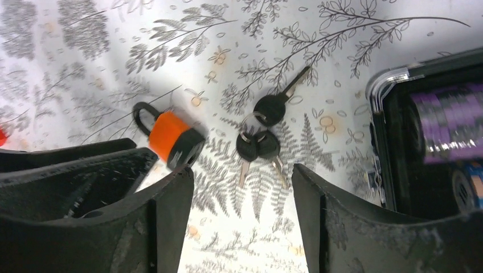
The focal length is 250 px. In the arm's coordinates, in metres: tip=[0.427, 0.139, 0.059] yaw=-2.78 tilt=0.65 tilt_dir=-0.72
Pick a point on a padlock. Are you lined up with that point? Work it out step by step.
Padlock: pixel (175, 139)
Where the gripper would land if it went straight down: (264, 143)
Offset right in the image ≈ -0.070 m
Offset up in the image ≈ 0.002 m
Image right, in the arm's axes = (cos(yaw), sin(yaw)) = (cos(-2.78), sin(-2.78)) = (-0.935, -0.354)
Image up, in the arm's axes = (-sin(yaw), cos(yaw)) = (0.354, -0.935)
Move = offset right × image right + offset up × image up = -0.070 × (-0.935, -0.354) + 0.002 × (0.354, -0.935) = (0.066, 0.023) m
Goal = tip + move = (0.427, 0.139) + (0.066, 0.023) = (0.493, 0.162) m
Distance to move = √(0.066² + 0.023²) = 0.070 m
Lined up (within 0.02 m)? 0.070 ≥ 0.02, so no
